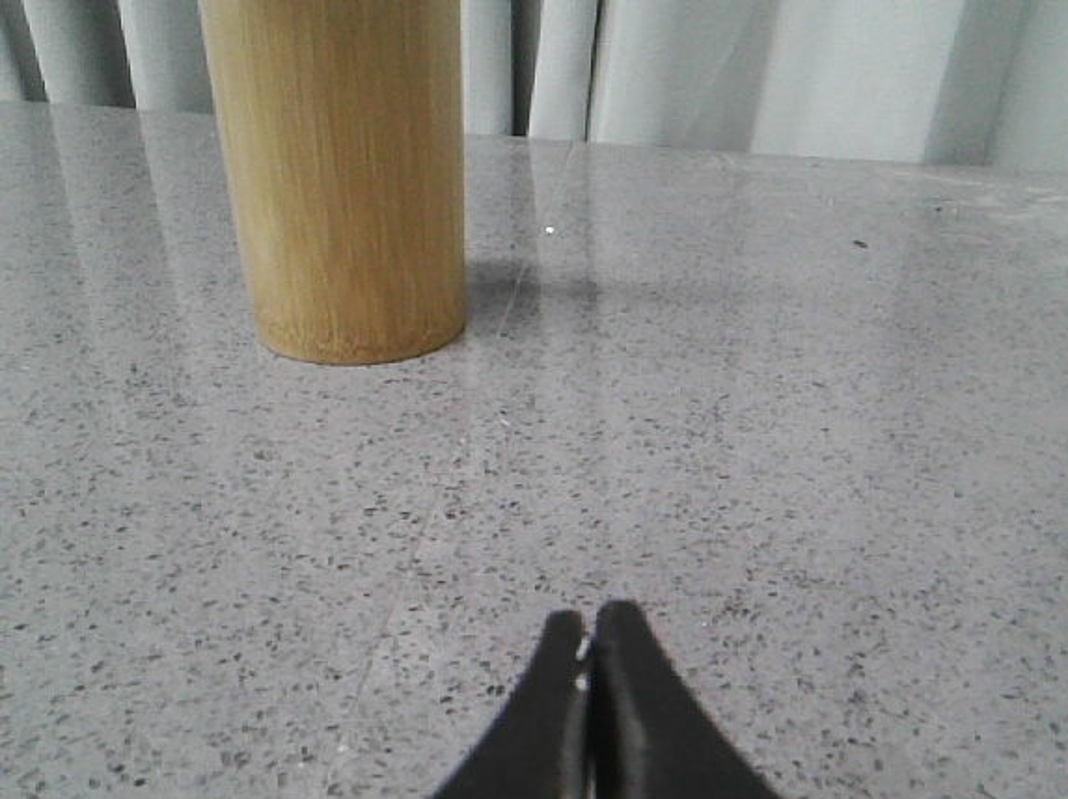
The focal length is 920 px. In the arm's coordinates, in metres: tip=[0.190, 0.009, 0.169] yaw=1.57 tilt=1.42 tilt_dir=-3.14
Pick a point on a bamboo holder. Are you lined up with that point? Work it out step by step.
Bamboo holder: at (340, 177)
Spot straight below the gripper: below the image
Gap right in the image ≈ -0.084 m
Gap up in the image ≈ 0.207 m
Image right, in the arm's axes = (cos(yaw), sin(yaw)) = (cos(1.57), sin(1.57)) = (0.001, 1.000)
Image up, in the arm's axes = (-sin(yaw), cos(yaw)) = (-1.000, 0.001)
Move = gap right × image right + gap up × image up = -0.084 × (0.001, 1.000) + 0.207 × (-1.000, 0.001) = (-0.207, -0.084) m
Goal = tip + move = (0.190, 0.009) + (-0.207, -0.084) = (-0.017, -0.075) m
Length of the move = √((-0.207)² + (-0.084)²) = 0.223 m
Lined up (within 0.02 m)? 0.223 ≥ 0.02, so no
